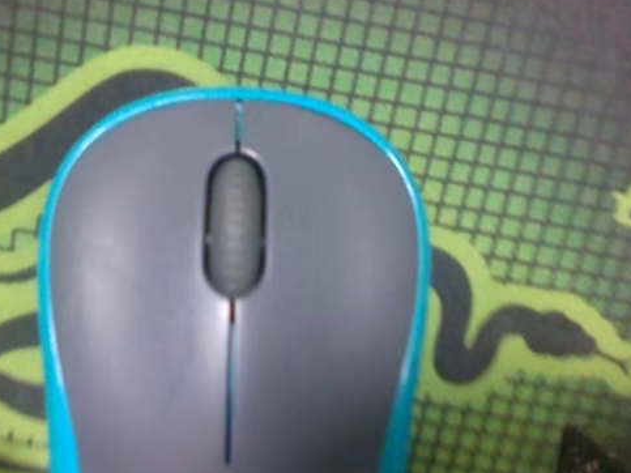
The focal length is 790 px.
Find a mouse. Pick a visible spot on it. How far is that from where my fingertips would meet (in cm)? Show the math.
Where the fingertips would meet: pixel (237, 467), depth ≈ 12.0 cm
Mouse: pixel (234, 267), depth ≈ 10.4 cm
Forward = object depth - fingertip depth = 10.4 - 12.0 = -1.6 cm
Right of the fingertips ≈ -0.1 cm
Down from the fingertips ≈ -3.0 cm
Distance = √(forward² + right² + down²) = √((-1.6)² + (-0.1)² + (-3.0)²) = 3.4 cm
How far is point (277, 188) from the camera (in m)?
0.105
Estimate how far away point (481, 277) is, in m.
0.130
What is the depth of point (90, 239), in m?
0.106
